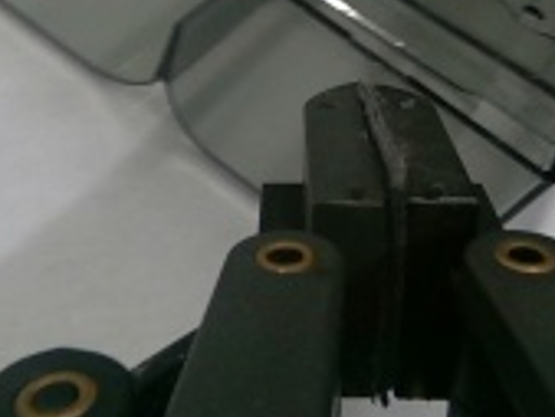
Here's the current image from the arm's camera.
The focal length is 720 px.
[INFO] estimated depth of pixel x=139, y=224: 12.4 centimetres
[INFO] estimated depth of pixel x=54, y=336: 11.0 centimetres
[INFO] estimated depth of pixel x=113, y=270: 11.8 centimetres
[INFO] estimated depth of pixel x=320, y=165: 8.8 centimetres
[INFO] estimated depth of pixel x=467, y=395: 7.8 centimetres
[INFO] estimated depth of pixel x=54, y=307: 11.3 centimetres
